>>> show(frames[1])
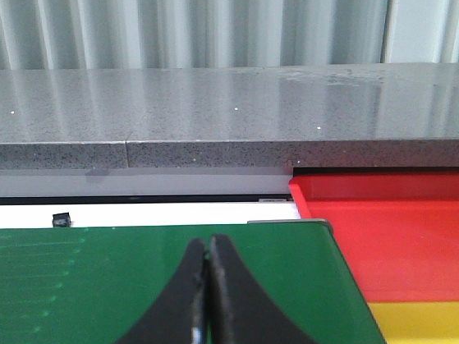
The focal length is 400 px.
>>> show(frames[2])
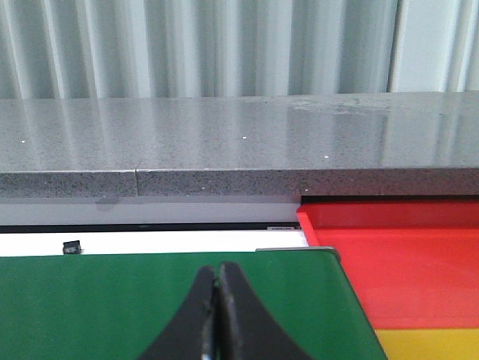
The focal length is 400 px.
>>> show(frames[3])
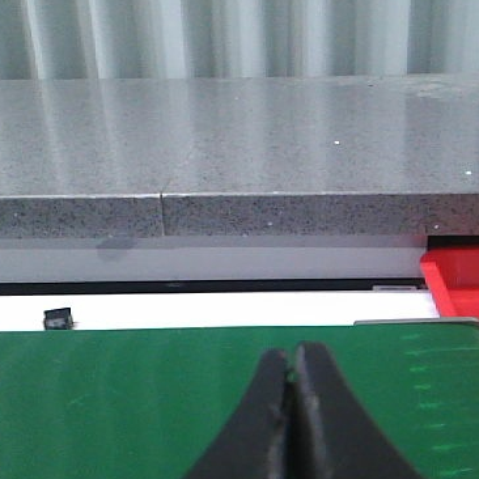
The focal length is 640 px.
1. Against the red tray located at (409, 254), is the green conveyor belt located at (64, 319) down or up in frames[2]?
Down
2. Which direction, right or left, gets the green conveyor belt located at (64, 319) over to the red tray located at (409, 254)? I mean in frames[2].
Right
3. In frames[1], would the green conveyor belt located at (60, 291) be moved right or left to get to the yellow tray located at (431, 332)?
Right
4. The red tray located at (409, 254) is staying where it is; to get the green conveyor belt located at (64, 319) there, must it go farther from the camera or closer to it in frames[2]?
Farther
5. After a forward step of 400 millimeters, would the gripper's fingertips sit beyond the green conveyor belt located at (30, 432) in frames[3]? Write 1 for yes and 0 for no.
1
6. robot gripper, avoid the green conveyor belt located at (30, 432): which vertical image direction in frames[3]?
Up
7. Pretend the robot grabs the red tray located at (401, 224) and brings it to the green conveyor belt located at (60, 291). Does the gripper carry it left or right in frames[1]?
Left
